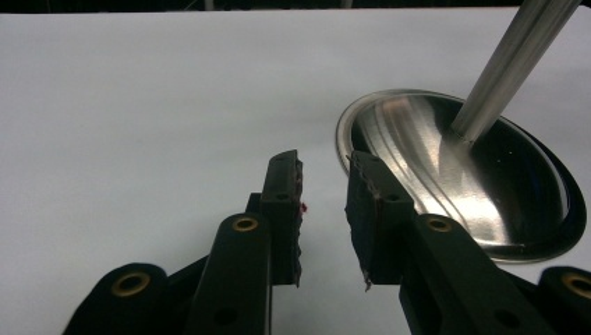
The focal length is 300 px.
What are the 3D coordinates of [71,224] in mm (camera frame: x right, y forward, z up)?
(-97, 130, -24)

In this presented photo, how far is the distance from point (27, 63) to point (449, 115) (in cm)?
30.0

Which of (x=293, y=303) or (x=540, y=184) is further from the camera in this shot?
(x=540, y=184)

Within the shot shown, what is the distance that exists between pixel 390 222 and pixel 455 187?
11.1 centimetres

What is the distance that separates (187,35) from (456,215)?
0.26m

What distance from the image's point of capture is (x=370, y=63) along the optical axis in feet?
0.89

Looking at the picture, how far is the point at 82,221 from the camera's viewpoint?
132 mm

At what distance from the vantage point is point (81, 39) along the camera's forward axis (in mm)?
244

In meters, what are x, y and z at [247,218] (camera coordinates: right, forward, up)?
(-0.012, 0.074, -0.012)

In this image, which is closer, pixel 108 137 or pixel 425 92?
pixel 108 137

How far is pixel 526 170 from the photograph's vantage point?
0.18 m

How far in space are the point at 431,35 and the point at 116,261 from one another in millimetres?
364

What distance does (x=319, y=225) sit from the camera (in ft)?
0.47

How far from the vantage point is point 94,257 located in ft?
0.40

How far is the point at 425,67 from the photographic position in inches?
10.99

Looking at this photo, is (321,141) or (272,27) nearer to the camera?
(321,141)

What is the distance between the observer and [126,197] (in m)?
0.14

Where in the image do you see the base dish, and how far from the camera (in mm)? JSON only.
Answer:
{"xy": [460, 173], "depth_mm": 173}
